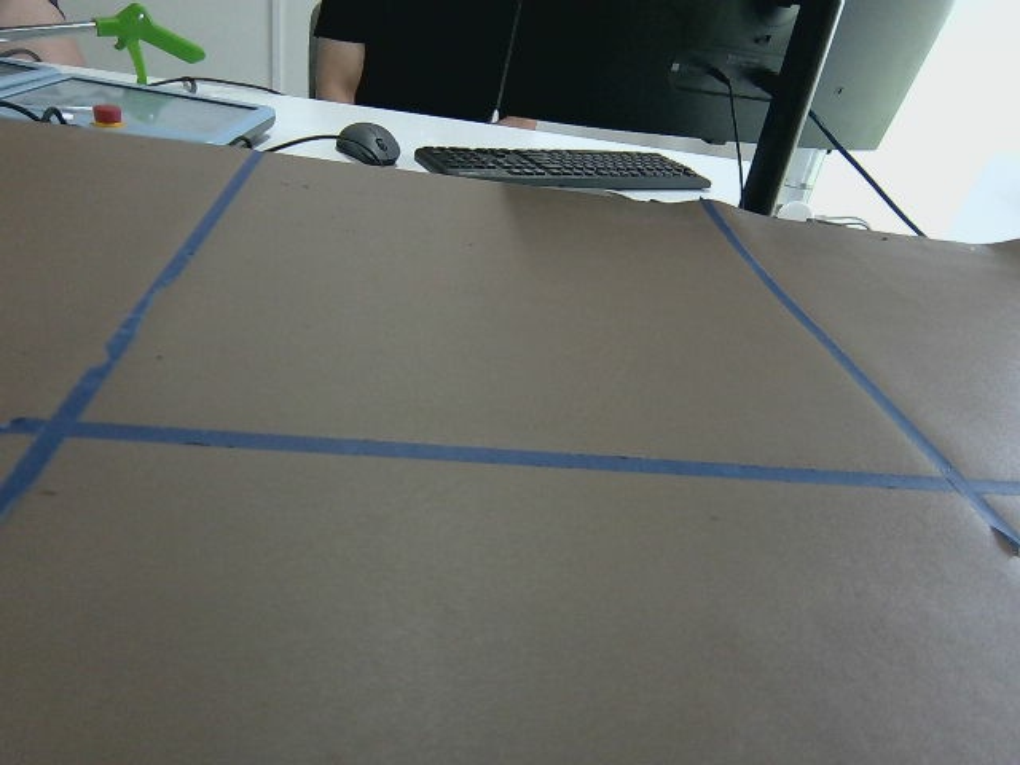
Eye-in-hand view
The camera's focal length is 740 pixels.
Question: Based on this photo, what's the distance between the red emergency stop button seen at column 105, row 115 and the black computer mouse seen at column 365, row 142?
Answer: approx 30.8 cm

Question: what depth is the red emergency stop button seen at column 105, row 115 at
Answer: The camera is 82.6 cm from the red emergency stop button seen at column 105, row 115.

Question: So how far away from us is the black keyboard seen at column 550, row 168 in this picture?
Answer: I'd say 105.2 cm.

